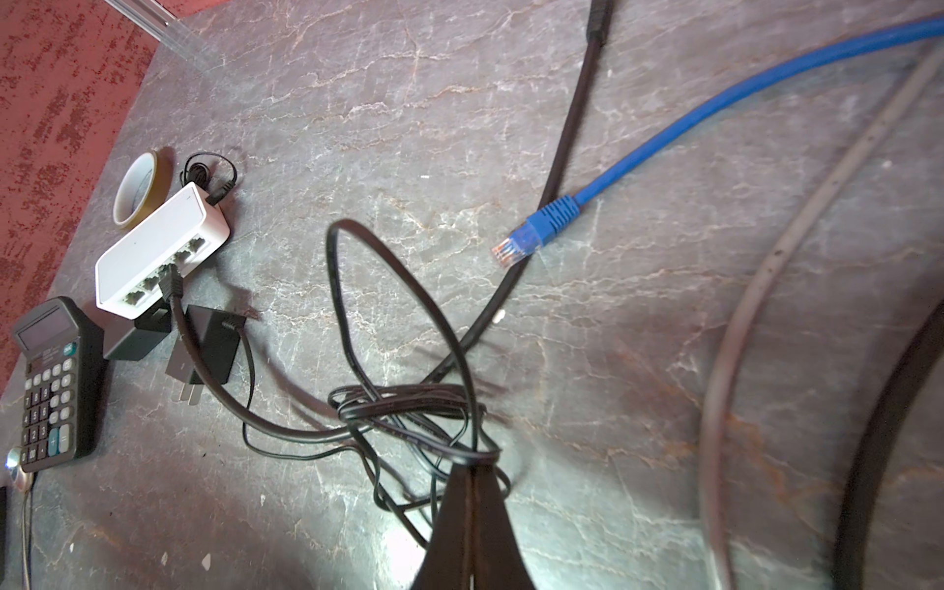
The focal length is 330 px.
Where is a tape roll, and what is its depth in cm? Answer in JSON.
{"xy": [139, 197], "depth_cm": 38.4}
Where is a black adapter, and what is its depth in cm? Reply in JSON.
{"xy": [214, 324], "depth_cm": 23.6}
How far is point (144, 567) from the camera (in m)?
0.237
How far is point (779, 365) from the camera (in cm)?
11.6
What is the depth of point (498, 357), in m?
0.161
